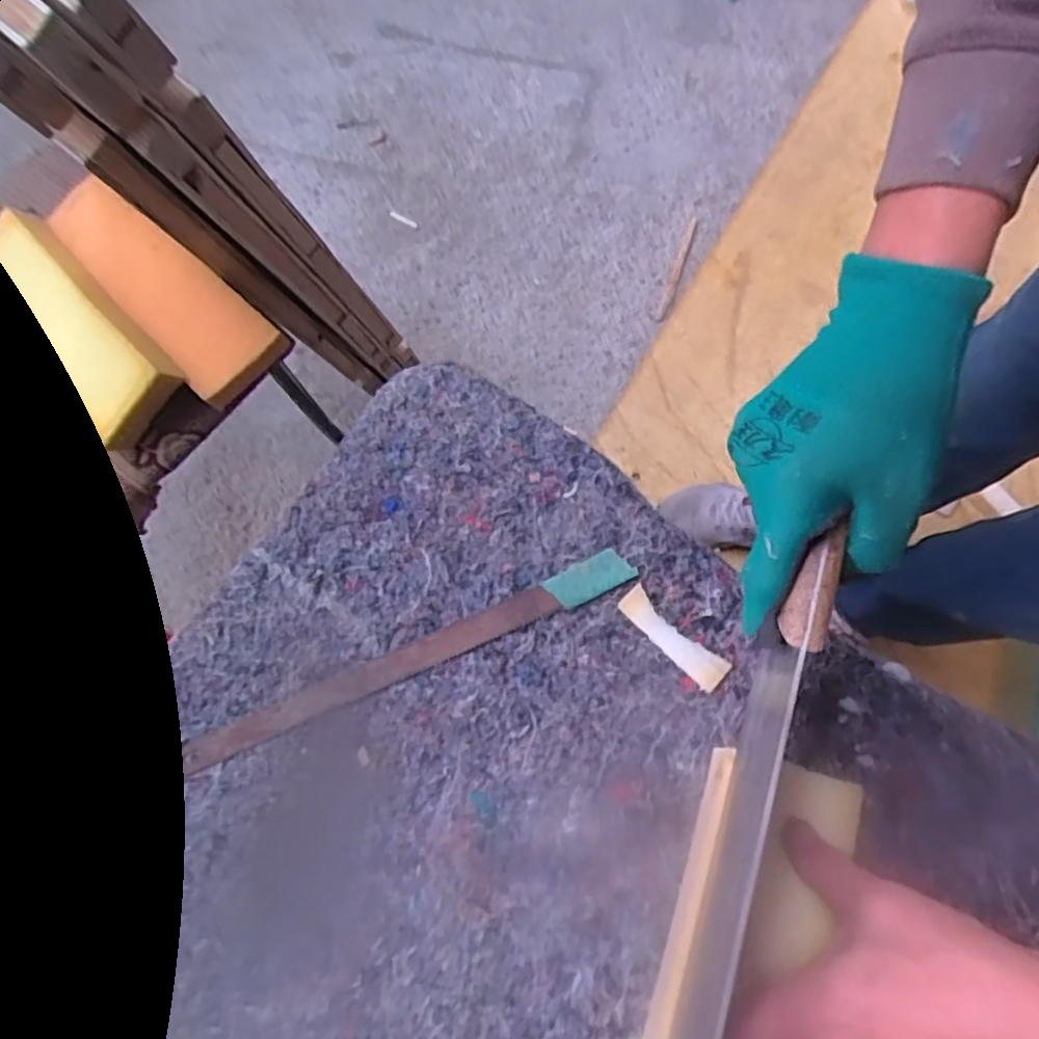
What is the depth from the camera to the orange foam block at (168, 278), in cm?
72.4
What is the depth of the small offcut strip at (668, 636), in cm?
44.4
